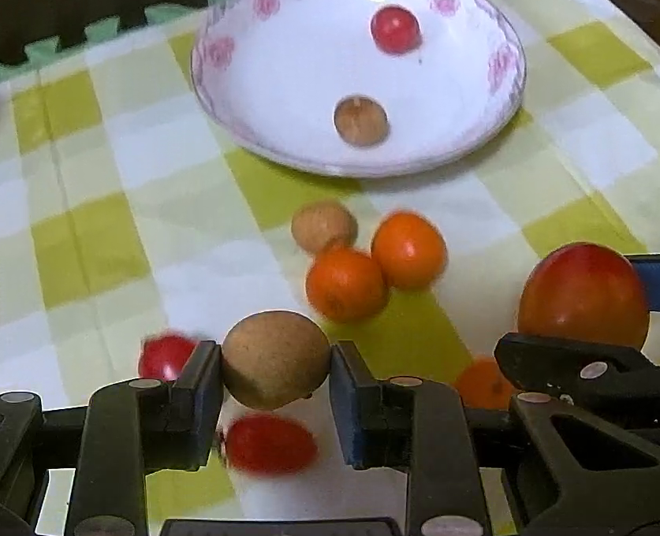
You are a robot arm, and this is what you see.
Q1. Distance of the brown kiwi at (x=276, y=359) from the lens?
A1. roughly 145 millimeters

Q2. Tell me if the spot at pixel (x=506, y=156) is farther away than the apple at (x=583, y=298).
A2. yes

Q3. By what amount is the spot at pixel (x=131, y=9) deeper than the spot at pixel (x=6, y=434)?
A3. roughly 299 millimeters

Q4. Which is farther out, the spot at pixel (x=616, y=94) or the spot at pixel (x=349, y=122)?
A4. the spot at pixel (x=616, y=94)

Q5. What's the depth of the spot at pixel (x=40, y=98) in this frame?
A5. roughly 338 millimeters

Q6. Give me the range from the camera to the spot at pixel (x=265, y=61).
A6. roughly 336 millimeters

